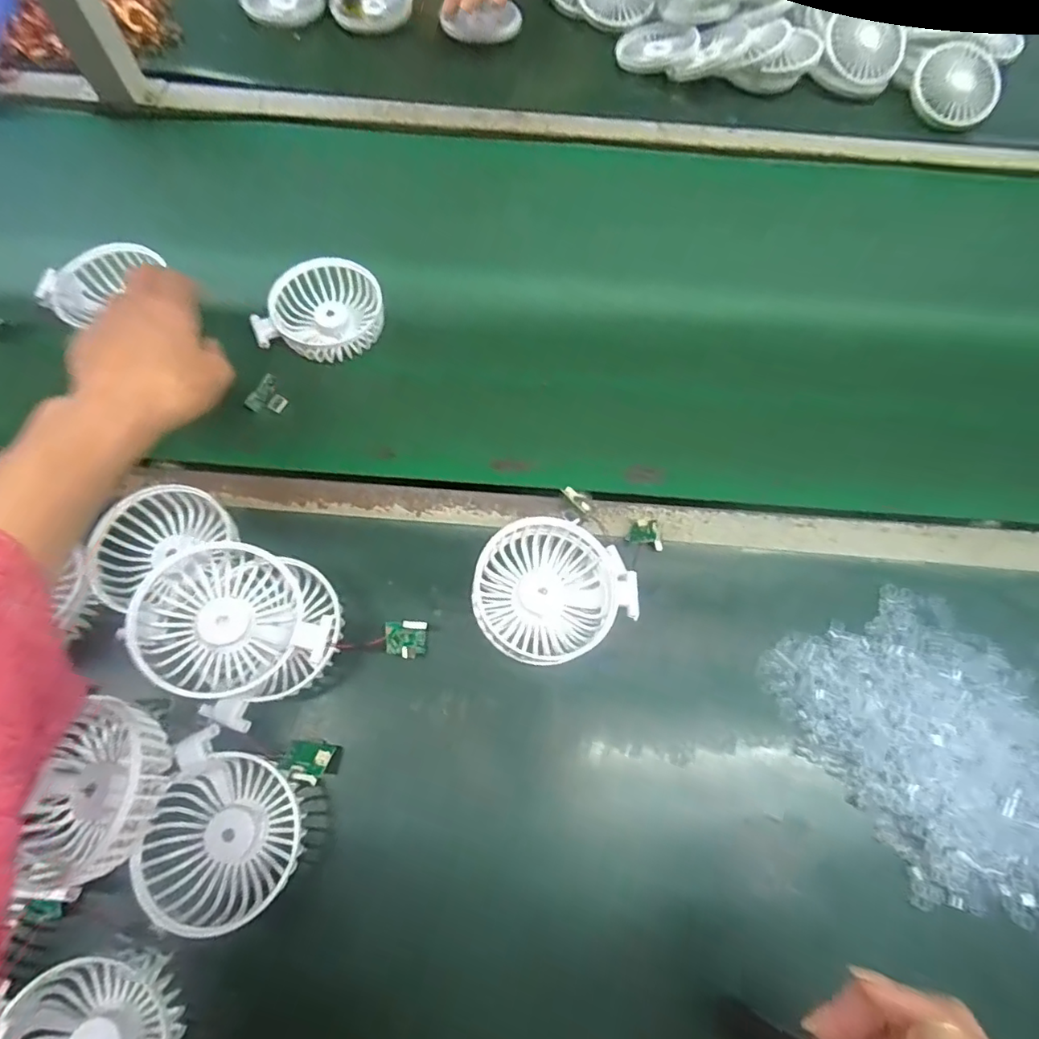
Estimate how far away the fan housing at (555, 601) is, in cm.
36.7
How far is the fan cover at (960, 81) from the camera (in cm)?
59.6
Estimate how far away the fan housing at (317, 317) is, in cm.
47.4
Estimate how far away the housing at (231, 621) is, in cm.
34.1
